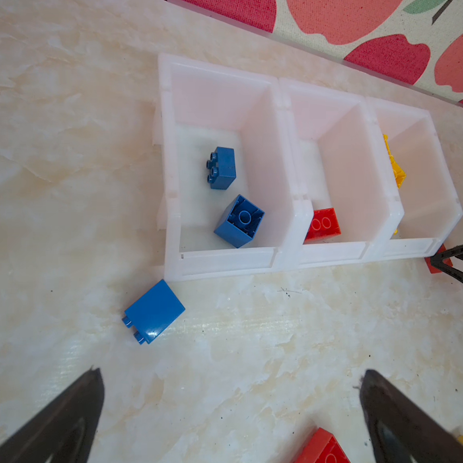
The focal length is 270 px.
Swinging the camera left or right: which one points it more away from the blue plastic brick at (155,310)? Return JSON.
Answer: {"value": "right"}
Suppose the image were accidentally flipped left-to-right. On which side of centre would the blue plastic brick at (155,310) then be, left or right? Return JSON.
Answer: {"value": "right"}
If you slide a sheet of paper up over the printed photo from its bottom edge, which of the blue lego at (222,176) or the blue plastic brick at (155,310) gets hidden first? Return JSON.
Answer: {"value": "the blue plastic brick"}
